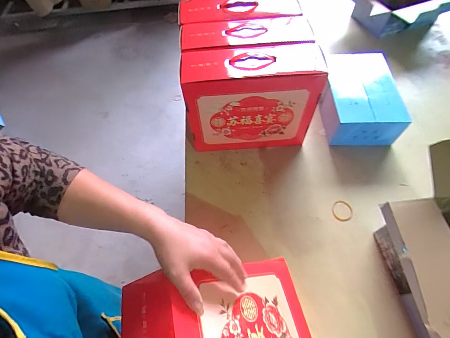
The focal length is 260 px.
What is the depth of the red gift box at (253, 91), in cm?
73.4
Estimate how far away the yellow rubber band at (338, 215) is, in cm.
70.8
